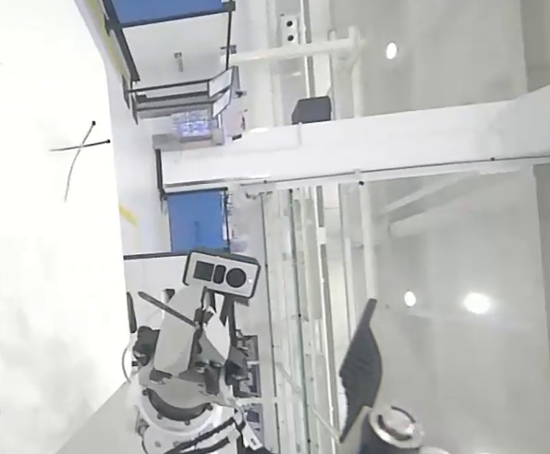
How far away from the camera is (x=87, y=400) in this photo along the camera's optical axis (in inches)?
17.38

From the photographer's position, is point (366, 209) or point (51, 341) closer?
point (51, 341)

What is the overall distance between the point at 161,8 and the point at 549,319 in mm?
3501

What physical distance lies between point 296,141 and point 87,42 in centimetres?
294.6

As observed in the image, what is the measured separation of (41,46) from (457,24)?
14.213ft

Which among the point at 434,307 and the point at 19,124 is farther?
the point at 434,307

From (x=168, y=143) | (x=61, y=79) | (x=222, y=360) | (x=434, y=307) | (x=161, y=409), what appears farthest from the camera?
(x=434, y=307)

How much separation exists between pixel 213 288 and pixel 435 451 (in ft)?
0.91

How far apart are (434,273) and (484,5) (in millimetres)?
2197

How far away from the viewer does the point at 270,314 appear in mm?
4815

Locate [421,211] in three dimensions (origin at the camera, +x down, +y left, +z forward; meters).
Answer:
(-0.112, -1.270, 4.596)

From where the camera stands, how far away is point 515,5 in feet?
12.67

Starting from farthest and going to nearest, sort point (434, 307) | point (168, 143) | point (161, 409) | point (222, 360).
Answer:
point (434, 307), point (168, 143), point (161, 409), point (222, 360)

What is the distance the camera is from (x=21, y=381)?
296mm

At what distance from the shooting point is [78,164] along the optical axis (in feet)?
1.67

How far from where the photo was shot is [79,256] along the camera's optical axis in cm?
48.1

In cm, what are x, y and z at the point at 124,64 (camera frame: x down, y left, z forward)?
(-115.7, 109.1, 285.2)

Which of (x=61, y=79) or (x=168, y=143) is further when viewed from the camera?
(x=168, y=143)

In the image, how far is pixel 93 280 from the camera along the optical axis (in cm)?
52.7

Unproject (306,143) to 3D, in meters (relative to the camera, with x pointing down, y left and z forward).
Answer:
(-0.623, -0.168, 3.479)

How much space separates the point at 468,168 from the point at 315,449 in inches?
131.90

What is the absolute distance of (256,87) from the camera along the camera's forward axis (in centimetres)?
466.0

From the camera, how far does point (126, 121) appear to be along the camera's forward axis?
9.486 feet
